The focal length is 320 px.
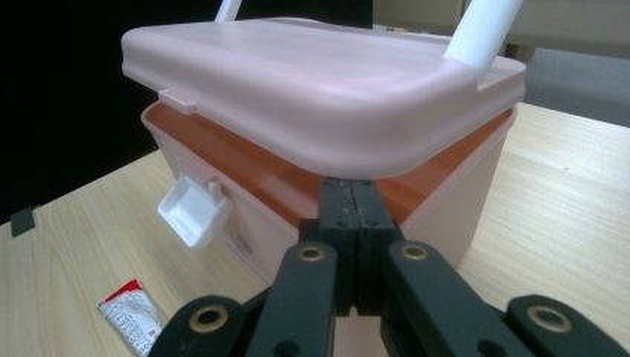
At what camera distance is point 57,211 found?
0.362 m

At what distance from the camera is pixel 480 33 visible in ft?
0.359

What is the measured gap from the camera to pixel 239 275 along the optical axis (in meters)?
0.268

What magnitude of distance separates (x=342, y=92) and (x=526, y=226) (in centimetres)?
25.8

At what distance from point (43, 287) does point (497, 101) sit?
37.4cm

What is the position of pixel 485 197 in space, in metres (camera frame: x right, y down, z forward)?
(0.121, 0.013, 0.228)

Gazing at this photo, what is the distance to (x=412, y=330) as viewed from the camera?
0.212 ft

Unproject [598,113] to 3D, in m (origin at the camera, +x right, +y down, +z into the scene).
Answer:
(1.314, -0.299, 1.485)

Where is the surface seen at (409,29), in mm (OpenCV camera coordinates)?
(514, -807, 1740)

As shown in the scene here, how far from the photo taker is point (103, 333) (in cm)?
24.2

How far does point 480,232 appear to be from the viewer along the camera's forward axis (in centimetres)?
27.3

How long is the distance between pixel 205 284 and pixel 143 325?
0.174 ft

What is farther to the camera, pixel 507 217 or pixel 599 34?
pixel 599 34

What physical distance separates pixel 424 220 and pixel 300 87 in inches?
2.95

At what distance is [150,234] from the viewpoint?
318 mm

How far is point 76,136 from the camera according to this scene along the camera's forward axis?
63.5 cm

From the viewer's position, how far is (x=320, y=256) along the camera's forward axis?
0.069 meters

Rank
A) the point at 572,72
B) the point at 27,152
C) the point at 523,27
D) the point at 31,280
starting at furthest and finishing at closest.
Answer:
the point at 572,72 > the point at 523,27 > the point at 27,152 > the point at 31,280

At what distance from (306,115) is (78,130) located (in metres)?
0.715

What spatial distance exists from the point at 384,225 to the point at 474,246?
223 mm

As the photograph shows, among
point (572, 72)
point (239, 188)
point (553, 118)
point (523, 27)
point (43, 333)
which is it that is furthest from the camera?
point (572, 72)

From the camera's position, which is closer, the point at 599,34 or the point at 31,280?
the point at 31,280

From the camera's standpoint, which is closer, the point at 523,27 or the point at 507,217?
the point at 507,217
